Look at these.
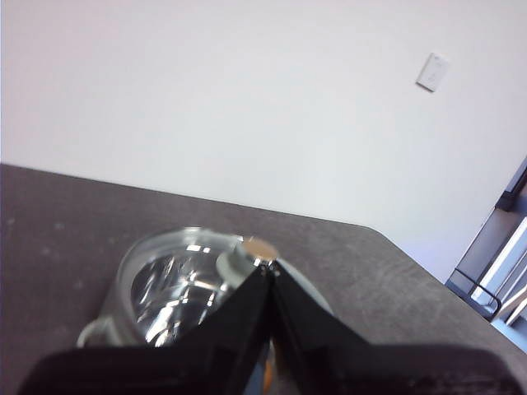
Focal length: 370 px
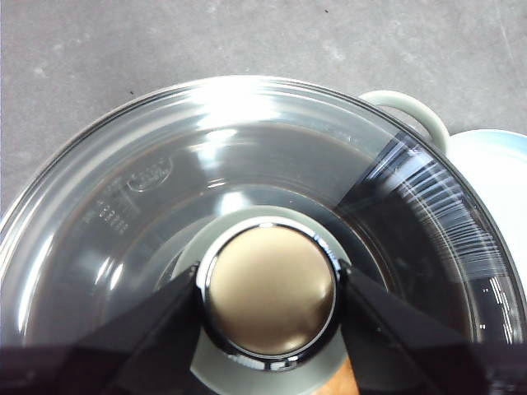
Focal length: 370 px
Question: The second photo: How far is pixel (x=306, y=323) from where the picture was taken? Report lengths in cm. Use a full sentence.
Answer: Relative to the camera, pixel (x=306, y=323) sits at a depth of 9.9 centimetres.

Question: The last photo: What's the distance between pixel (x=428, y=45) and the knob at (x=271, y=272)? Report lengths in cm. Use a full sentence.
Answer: The distance of pixel (x=428, y=45) from the knob at (x=271, y=272) is about 40.1 centimetres.

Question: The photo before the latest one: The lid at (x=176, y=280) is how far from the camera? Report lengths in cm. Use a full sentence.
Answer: From where the picture was taken, the lid at (x=176, y=280) is about 42.9 centimetres away.

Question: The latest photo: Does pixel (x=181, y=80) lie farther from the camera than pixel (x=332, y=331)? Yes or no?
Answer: yes

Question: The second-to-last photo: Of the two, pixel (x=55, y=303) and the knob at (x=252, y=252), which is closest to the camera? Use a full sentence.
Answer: Of the two, pixel (x=55, y=303) and the knob at (x=252, y=252), the one nearest the camera is the knob at (x=252, y=252).

